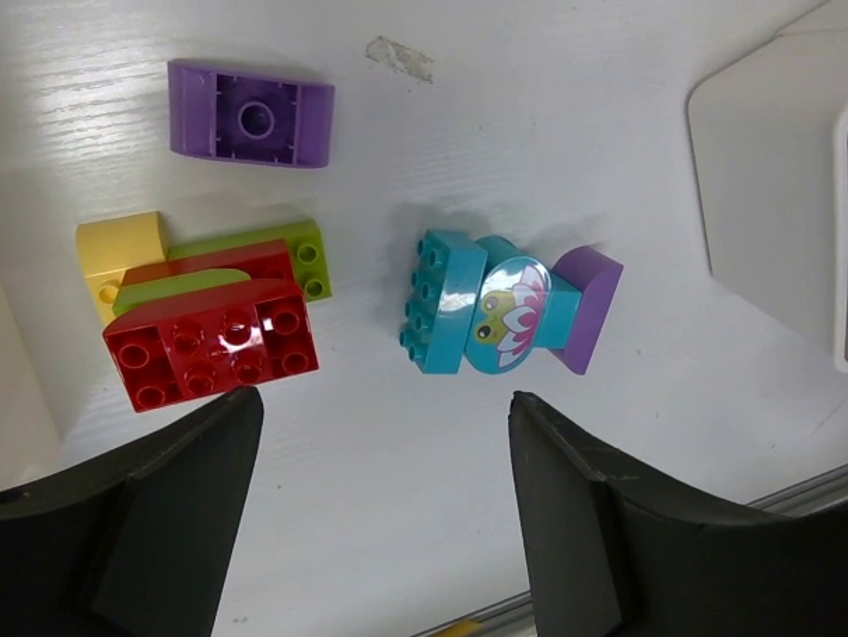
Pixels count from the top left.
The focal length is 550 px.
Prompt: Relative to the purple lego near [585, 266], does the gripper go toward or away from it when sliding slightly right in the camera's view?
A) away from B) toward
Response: B)

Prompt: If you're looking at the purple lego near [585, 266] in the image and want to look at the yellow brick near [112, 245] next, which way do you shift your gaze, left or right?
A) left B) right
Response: A)

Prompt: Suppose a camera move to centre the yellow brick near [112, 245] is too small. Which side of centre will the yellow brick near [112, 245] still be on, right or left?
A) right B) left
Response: B)

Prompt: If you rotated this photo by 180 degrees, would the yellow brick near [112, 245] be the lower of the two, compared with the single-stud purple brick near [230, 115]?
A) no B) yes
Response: A)

